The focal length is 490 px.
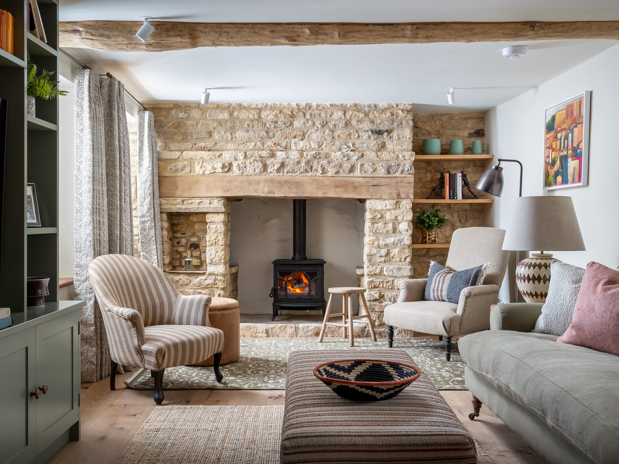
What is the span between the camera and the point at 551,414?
69.2 inches

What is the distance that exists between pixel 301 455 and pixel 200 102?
3890 mm

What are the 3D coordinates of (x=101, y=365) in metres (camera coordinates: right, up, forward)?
(-1.44, -0.92, 3.37)

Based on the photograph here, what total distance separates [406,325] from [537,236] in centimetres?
130

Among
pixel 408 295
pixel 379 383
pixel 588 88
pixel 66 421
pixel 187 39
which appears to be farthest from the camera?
pixel 408 295

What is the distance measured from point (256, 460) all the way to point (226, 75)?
2.89 m

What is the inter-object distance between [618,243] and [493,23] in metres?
1.64

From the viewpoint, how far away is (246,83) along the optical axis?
4.13m

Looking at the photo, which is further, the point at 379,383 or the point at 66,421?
the point at 66,421

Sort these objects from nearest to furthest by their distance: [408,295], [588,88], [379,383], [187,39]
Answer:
[379,383] < [187,39] < [588,88] < [408,295]

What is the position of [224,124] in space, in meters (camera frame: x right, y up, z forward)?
(-0.84, 1.08, 4.89)

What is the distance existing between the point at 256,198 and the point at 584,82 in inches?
126

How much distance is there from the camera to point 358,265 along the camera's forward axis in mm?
5723

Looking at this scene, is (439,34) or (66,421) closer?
(66,421)

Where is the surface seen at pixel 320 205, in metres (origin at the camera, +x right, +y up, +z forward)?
(0.12, 0.31, 5.73)

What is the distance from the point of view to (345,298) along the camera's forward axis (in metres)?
4.71

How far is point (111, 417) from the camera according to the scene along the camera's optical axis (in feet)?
8.75

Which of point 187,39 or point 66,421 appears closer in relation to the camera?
point 66,421

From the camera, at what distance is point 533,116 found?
171 inches

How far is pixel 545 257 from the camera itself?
11.2 ft

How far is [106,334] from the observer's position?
329 cm

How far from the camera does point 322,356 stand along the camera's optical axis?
7.54 ft

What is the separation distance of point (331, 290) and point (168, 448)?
244 cm
